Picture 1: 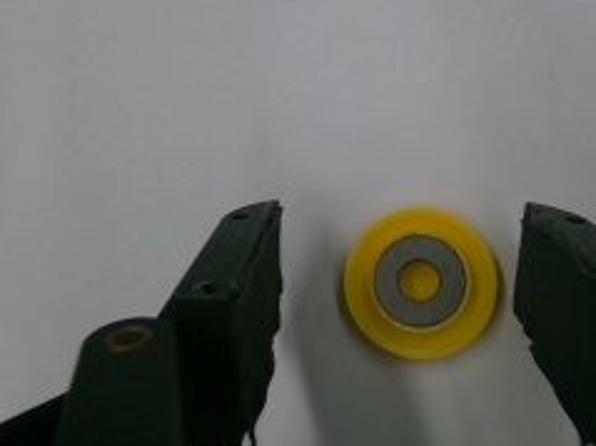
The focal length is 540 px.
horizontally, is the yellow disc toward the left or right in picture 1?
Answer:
right
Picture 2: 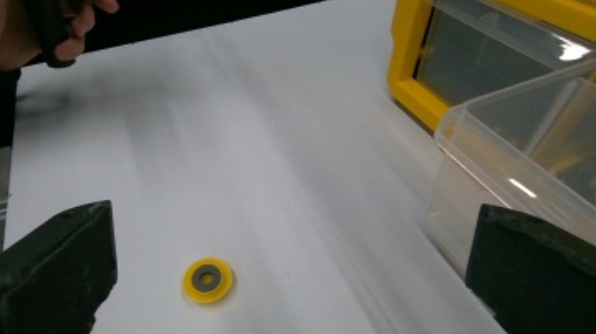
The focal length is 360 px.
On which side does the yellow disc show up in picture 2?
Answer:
left
